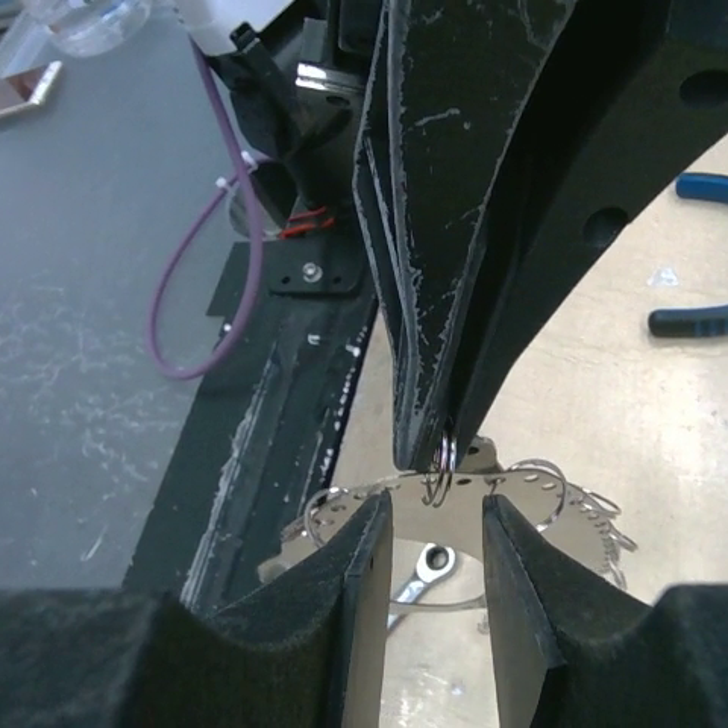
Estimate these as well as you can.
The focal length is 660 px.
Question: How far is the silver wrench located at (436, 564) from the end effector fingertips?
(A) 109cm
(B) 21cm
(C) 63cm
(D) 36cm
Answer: (B) 21cm

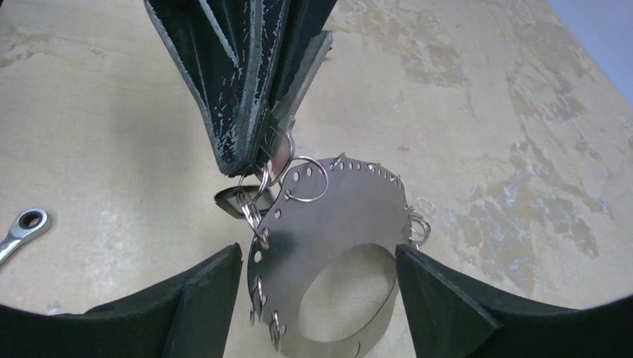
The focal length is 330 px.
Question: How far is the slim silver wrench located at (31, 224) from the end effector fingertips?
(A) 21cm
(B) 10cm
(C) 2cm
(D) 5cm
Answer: (A) 21cm

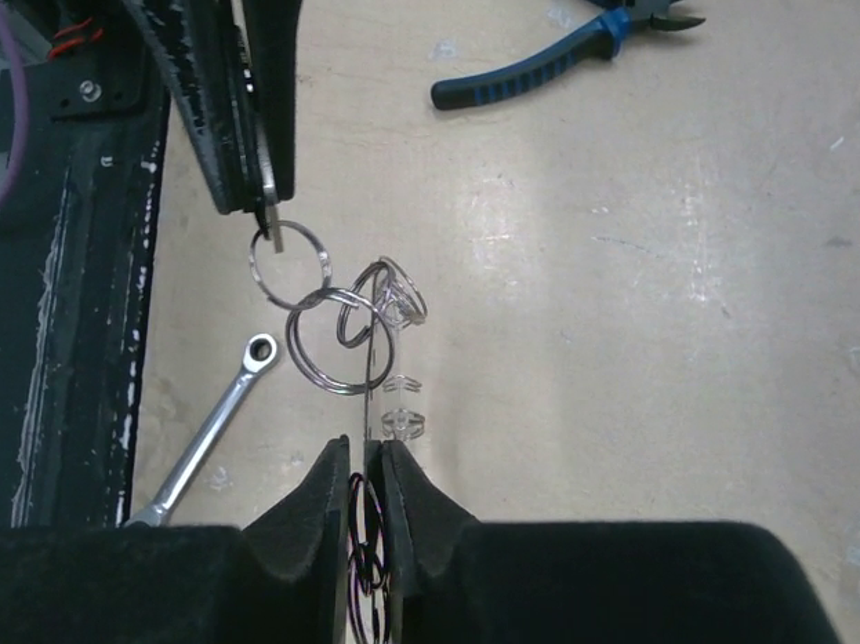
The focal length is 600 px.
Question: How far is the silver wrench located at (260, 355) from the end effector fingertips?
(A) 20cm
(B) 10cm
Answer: (A) 20cm

